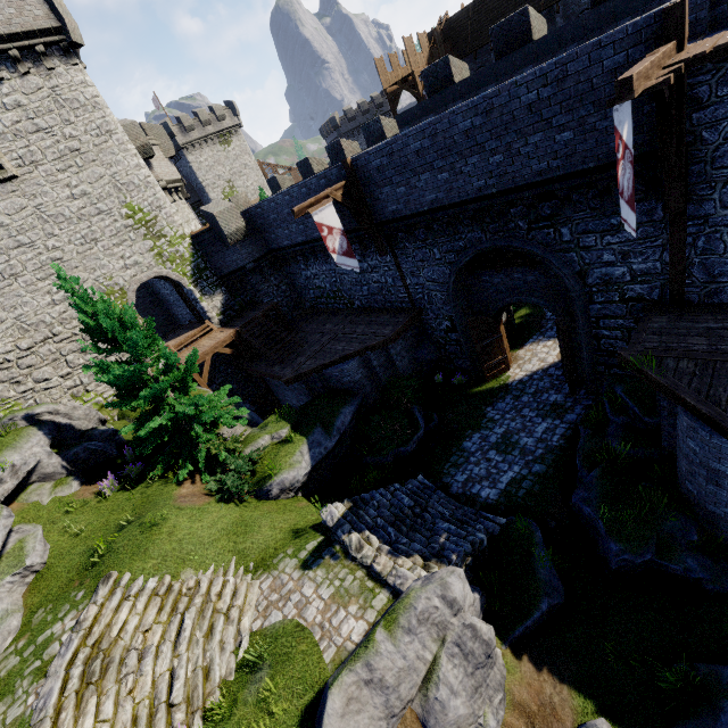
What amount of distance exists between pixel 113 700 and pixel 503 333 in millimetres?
17051

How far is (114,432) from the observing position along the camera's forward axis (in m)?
14.9

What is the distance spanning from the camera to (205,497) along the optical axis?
39.9 ft

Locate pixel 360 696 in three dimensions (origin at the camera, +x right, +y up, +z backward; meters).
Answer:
(-0.07, -5.93, -6.49)

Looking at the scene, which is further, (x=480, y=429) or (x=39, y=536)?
(x=480, y=429)

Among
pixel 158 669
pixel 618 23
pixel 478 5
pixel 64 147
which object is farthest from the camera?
pixel 478 5

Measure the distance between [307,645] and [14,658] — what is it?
23.0 ft

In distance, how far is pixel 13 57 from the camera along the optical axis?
14.9 metres

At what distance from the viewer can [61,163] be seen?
16422 millimetres

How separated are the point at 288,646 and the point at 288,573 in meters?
1.83

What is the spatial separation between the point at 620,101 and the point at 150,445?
14805 millimetres

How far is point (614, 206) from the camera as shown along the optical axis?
10.0 m

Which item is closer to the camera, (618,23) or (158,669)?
(158,669)

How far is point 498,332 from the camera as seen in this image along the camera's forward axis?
16.3 metres

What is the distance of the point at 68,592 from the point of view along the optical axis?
967cm

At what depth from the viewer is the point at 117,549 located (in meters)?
10.1

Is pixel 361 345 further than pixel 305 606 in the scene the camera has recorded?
Yes

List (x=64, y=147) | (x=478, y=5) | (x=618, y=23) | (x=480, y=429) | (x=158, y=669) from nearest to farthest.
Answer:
(x=158, y=669) → (x=618, y=23) → (x=480, y=429) → (x=64, y=147) → (x=478, y=5)

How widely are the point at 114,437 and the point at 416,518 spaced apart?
1251 cm

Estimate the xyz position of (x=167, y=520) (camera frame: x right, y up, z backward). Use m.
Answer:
(-5.83, -4.65, -10.81)

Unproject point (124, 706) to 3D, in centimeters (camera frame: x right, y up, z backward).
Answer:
(-485, -694, -737)

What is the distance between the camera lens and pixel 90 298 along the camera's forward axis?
38.3 ft

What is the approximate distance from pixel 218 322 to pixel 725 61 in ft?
70.9
